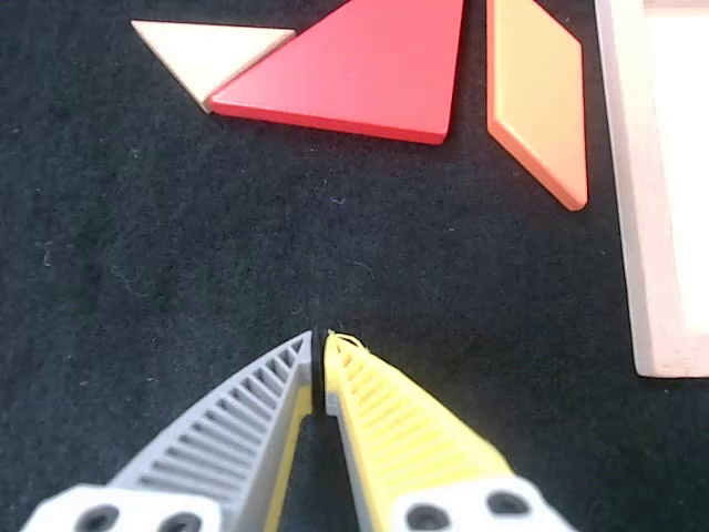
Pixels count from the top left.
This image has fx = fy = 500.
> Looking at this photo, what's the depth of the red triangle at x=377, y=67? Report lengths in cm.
Around 15.2 cm.
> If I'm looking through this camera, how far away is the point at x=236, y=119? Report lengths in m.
Around 0.153 m.
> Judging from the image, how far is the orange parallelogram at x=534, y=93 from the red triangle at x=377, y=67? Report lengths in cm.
Around 4.7 cm.
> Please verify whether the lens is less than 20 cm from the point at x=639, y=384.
Yes.
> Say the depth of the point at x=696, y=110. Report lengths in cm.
Around 14.4 cm.
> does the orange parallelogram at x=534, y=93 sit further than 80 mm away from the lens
Yes.
